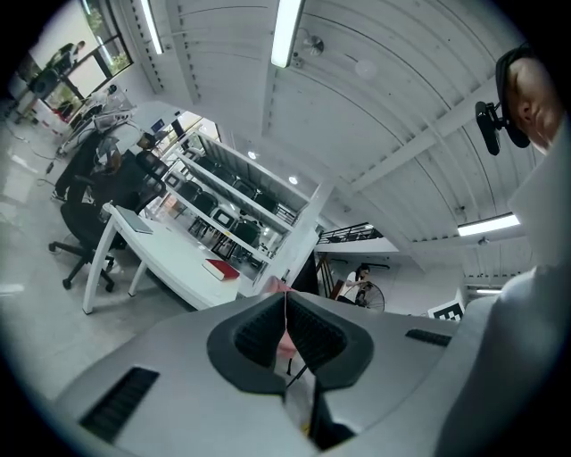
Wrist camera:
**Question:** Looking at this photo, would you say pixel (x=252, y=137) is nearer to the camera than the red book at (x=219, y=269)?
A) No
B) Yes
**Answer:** A

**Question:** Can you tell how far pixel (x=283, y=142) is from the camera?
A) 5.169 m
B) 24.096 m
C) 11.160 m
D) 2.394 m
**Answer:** D

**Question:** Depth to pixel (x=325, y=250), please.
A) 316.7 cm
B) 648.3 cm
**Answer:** B

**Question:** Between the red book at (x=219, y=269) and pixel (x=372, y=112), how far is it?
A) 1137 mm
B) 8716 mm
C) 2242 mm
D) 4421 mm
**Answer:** C

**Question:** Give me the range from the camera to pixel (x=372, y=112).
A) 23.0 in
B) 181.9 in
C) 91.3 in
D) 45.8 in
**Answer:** D

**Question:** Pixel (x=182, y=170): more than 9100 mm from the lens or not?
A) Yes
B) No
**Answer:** B

